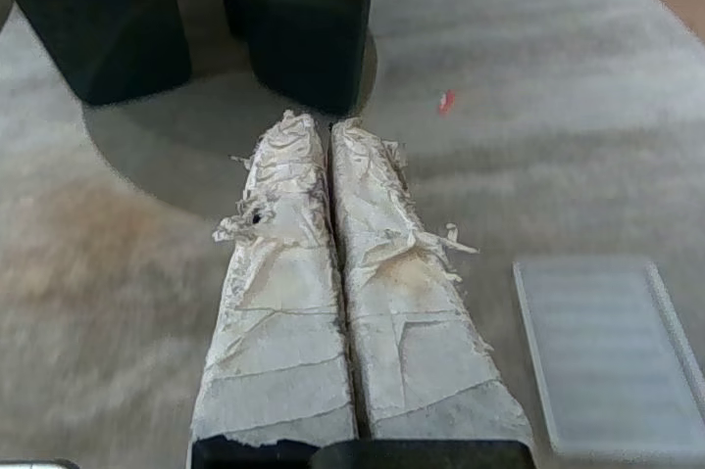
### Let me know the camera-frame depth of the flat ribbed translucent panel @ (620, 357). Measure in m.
Relative to the camera, the flat ribbed translucent panel @ (620, 357) sits at a depth of 0.764 m.

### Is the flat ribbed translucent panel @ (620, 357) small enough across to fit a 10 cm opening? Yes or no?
no

